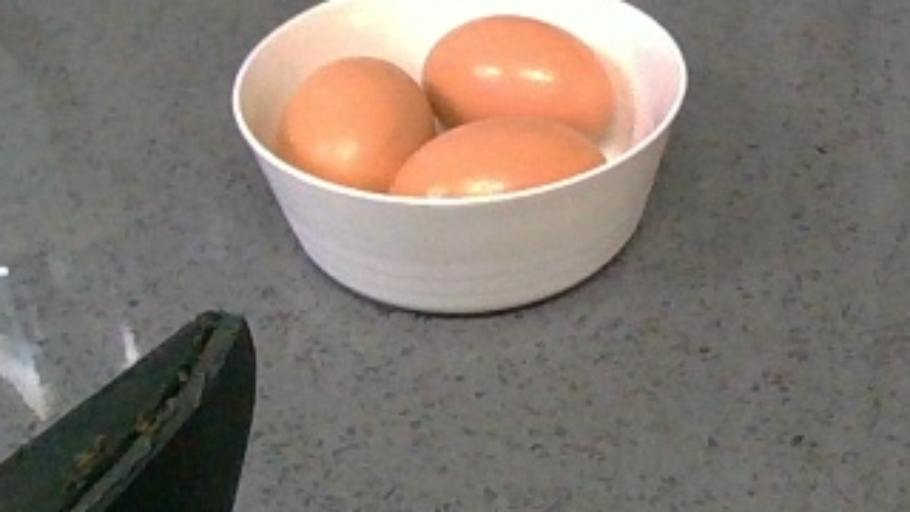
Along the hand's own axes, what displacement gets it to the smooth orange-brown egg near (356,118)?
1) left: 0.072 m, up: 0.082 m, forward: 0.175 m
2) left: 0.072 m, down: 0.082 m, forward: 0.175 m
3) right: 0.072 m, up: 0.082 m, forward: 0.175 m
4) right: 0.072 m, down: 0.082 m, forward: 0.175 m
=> 2)
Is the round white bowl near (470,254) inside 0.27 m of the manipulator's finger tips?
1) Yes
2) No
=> 1)
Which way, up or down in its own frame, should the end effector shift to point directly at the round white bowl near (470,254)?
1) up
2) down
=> 2)
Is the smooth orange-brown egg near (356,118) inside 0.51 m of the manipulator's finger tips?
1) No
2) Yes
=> 2)
